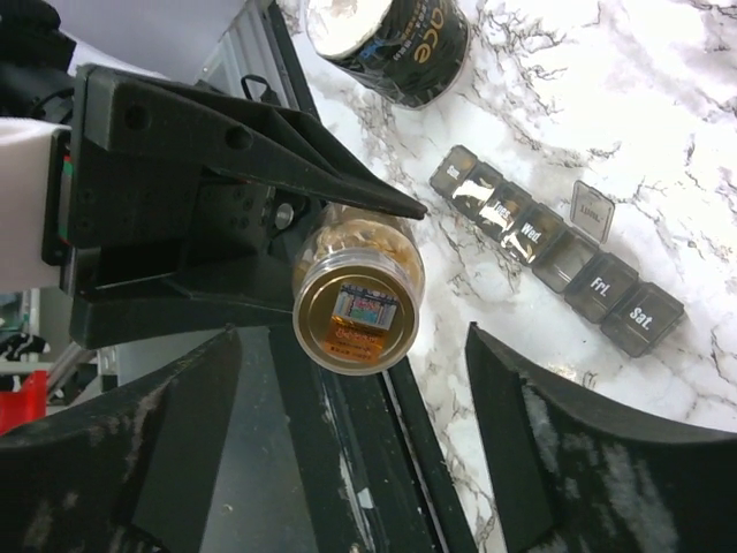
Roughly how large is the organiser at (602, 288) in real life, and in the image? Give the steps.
True size ~ 19.8 cm
Edges: (435, 170), (664, 335)
Apparent size = sqrt((664 - 435)**2 + (335 - 170)**2) = 282 px
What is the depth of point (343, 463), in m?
0.402
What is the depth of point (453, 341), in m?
0.356
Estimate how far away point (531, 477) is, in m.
0.089
